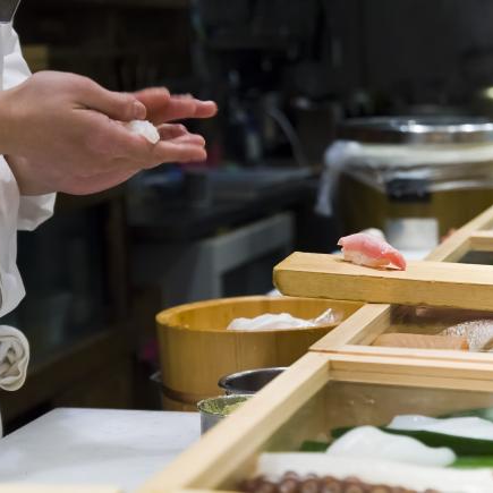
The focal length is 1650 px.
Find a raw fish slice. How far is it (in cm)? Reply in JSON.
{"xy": [389, 448], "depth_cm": 140.6}
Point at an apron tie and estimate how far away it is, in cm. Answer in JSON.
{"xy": [7, 356], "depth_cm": 186.5}
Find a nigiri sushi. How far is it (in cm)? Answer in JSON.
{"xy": [371, 252], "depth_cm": 179.3}
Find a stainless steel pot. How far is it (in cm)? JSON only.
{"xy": [248, 381], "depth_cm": 173.0}
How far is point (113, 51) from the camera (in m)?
3.838
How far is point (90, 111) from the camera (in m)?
1.575
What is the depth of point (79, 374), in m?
3.433
